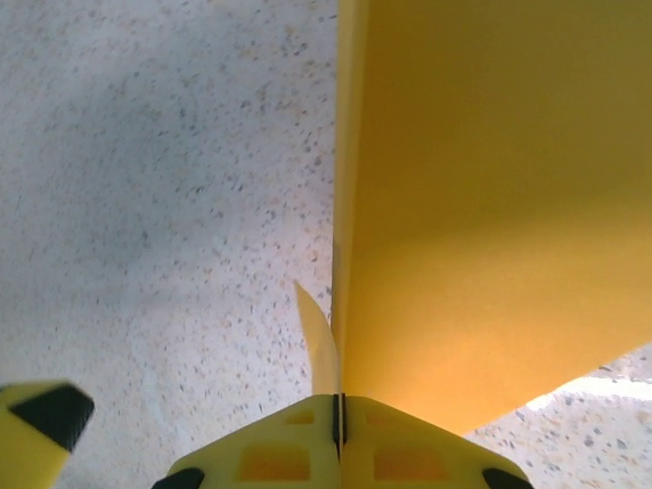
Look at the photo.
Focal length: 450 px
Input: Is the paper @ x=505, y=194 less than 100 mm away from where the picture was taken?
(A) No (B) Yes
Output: (A) No
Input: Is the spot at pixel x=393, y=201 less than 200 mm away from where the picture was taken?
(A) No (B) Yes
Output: (B) Yes
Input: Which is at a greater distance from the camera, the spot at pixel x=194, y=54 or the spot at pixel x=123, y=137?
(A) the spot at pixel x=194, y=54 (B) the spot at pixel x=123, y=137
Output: (B) the spot at pixel x=123, y=137
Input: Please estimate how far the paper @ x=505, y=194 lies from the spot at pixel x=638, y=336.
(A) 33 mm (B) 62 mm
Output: (B) 62 mm
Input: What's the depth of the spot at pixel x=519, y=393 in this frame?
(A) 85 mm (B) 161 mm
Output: (B) 161 mm
